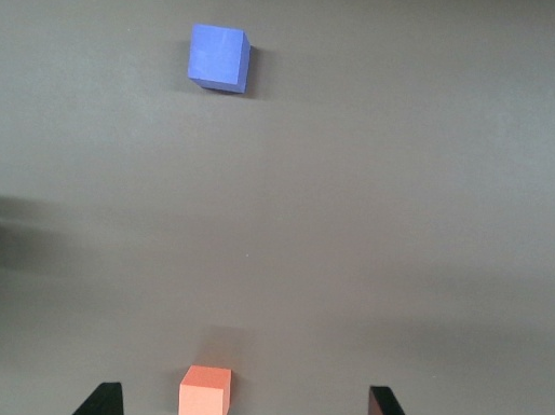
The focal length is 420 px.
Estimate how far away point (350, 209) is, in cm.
56.6
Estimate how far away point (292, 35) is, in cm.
52.9
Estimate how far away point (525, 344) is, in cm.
58.5
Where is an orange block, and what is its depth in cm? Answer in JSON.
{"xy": [205, 386], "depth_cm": 57.0}
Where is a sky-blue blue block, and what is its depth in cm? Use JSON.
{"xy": [220, 51], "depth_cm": 47.8}
